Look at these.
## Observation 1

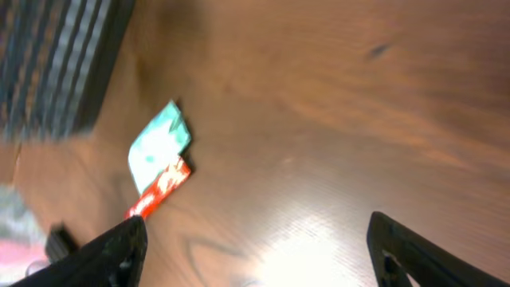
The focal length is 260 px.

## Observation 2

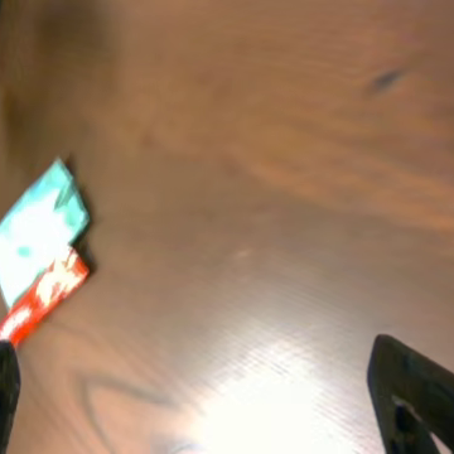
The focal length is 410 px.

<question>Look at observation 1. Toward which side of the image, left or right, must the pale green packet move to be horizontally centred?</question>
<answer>right</answer>
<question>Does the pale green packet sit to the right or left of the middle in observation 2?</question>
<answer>left</answer>
